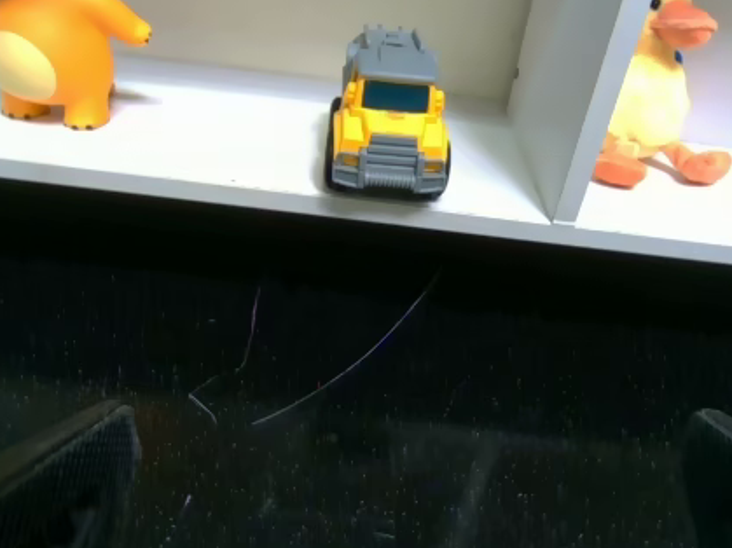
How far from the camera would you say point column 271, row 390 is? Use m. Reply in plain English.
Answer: Measured from the camera, point column 271, row 390 is 0.304 metres away.
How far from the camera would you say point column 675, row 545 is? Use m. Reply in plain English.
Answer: Measured from the camera, point column 675, row 545 is 0.251 metres away.
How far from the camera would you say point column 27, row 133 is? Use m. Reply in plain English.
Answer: Measured from the camera, point column 27, row 133 is 0.319 metres away.
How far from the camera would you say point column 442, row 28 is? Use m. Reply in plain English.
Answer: Measured from the camera, point column 442, row 28 is 0.424 metres away.
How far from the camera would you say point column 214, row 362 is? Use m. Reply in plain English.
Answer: Measured from the camera, point column 214, row 362 is 0.316 metres away.
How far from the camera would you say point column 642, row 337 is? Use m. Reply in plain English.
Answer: Measured from the camera, point column 642, row 337 is 0.371 metres away.
